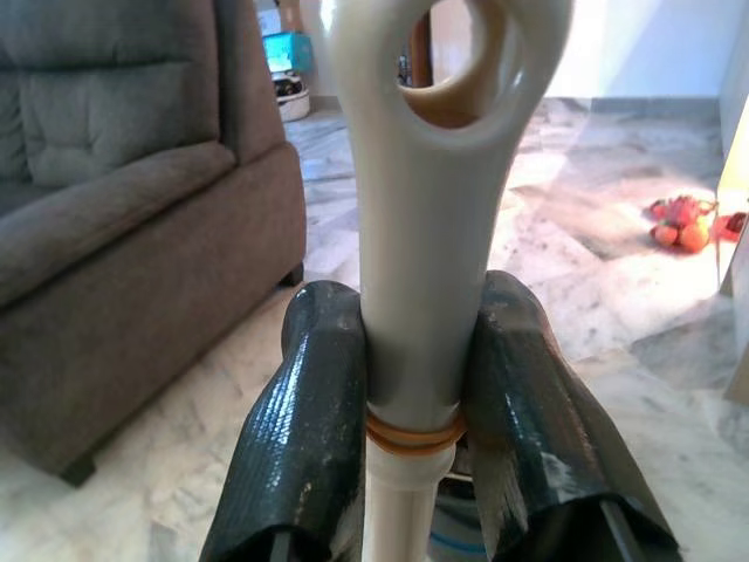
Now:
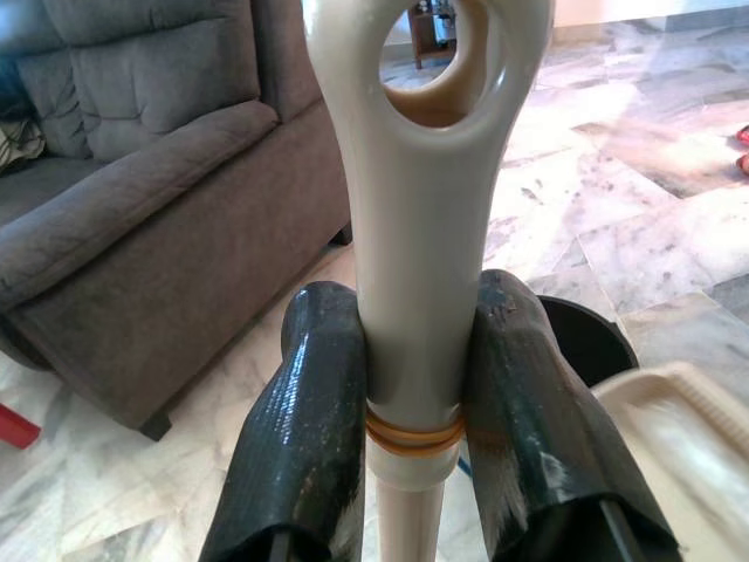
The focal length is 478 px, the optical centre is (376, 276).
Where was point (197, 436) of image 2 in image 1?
[125, 482]
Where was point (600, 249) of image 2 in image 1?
hidden
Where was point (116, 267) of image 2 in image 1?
[55, 300]
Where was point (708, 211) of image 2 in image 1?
[627, 274]
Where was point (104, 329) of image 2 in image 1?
[34, 365]
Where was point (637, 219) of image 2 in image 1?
[567, 277]
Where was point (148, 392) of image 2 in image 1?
[75, 434]
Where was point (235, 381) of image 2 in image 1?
[171, 423]
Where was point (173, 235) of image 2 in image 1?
[120, 270]
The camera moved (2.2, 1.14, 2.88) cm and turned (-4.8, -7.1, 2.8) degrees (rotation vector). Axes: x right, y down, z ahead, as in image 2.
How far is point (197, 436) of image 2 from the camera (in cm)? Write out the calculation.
Match in image 1: (125, 482)
Lens distortion: small
With the camera's turn undone = (125, 482) rotated by (4.8, 7.1, -2.8) degrees = (211, 436)
Parallax in x = 211 - 197 = 14 px
Pixels from centre = 211 - 376 = -165 px
Depth = (focal length * move right - pixels from centre * move ahead) / parallax = (478 * 2.2 - (-165) * 2.88) / 14 = (1051.6 - (-475.2)) / 14 = 1526.8 / 14 = 109.1 cm
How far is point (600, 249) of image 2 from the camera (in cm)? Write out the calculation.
Match in image 1: hidden, so can't triangulate
Depth ≈ 123.2 cm
